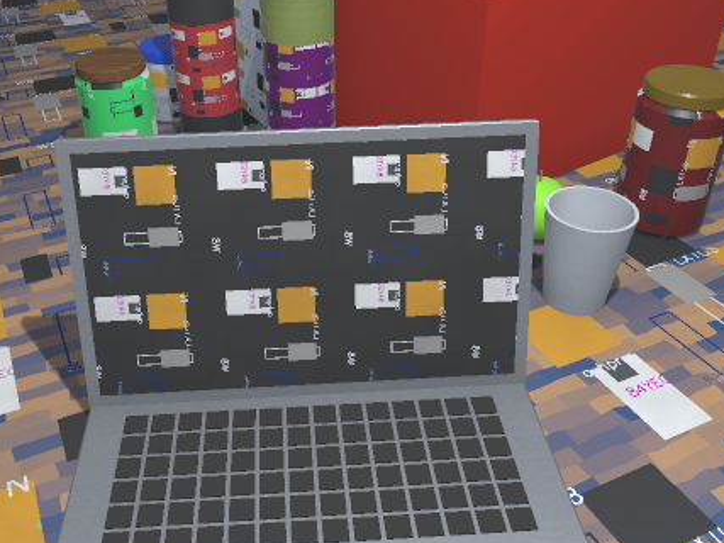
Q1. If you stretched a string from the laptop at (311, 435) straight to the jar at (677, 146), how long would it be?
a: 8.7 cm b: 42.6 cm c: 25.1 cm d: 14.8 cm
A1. b

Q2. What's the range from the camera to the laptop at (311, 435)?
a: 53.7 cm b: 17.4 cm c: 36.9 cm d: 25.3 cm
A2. a

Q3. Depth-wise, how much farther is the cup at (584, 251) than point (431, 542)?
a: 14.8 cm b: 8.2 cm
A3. a

